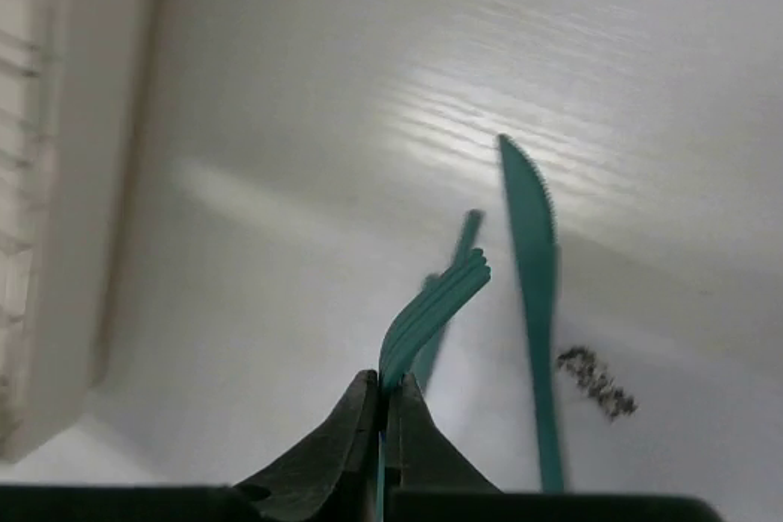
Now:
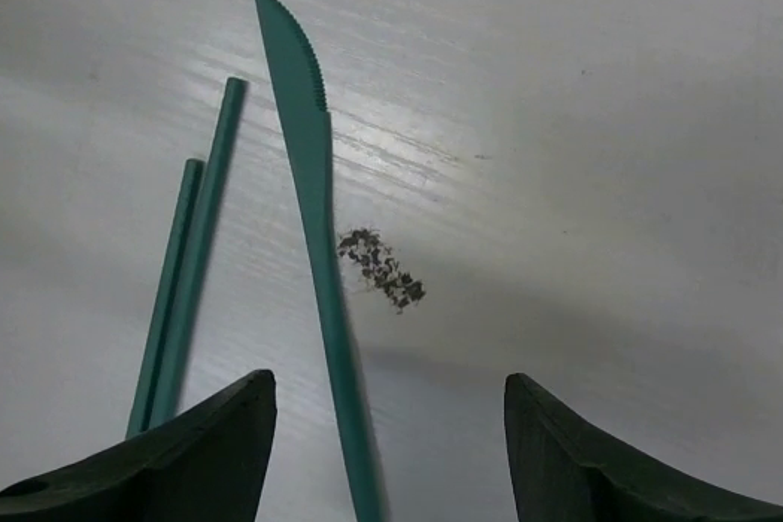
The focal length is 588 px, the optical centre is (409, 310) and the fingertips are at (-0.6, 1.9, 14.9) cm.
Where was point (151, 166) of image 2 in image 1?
[393, 276]
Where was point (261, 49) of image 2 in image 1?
[502, 189]
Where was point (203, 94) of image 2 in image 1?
[444, 218]
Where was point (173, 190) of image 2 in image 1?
[409, 296]
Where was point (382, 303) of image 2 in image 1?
[594, 411]
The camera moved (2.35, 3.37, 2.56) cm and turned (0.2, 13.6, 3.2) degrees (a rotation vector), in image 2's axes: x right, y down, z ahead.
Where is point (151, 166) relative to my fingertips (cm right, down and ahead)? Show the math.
In image 1: (393, 276)
Lens distortion: small
With the camera's turn undone = (393, 276) rotated by (-0.2, -13.6, -3.2) degrees = (248, 282)
Disparity in y = 282 − 166 = 116 px
Pixels from centre = 282 − 310 = -28 px
Depth = (focal length × move down − pixels from centre × move ahead) ÷ disparity = (588 × 3.37 − (-28) × 2.56) ÷ 116 = (1981.56 − (-71.68)) ÷ 116 = 2053.24 ÷ 116 = 17.7 cm
Right of the camera = (x − centre x) × depth ÷ focal length = (151 − 409) × 17.7 ÷ 588 = -7.8 cm
Down from the camera = (y − centre y) × depth ÷ focal length = (166 − 310) × 17.7 ÷ 588 = -4.3 cm
From the fingertips = (right, down, depth) − fingertips = (-7.8, -4.3, 17.7) − (-0.6, 1.9, 14.9) = (-7.2, -6.2, 2.8) cm
Between the fingers? no
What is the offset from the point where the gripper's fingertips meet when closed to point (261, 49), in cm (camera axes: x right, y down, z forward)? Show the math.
In image 1: (502, 189)
Lens distortion: small
With the camera's turn undone = (502, 189) rotated by (-0.2, -13.6, -3.2) degrees = (355, 191)
Disparity in y = 191 − 49 = 142 px
Pixels from centre = 191 − 310 = -119 px
Depth = (focal length × move down − pixels from centre × move ahead) ÷ disparity = (588 × 3.37 − (-119) × 2.56) ÷ 142 = (1981.56 − (-304.64)) ÷ 142 = 2286.2 ÷ 142 = 16.1 cm
Right of the camera = (x − centre x) × depth ÷ focal length = (261 − 409) × 16.1 ÷ 588 = -4.1 cm
Down from the camera = (y − centre y) × depth ÷ focal length = (49 − 310) × 16.1 ÷ 588 = -7.1 cm
From the fingertips = (right, down, depth) − fingertips = (-4.1, -7.1, 16.1) − (-0.6, 1.9, 14.9) = (-3.5, -9.0, 1.2) cm
Between the fingers? no
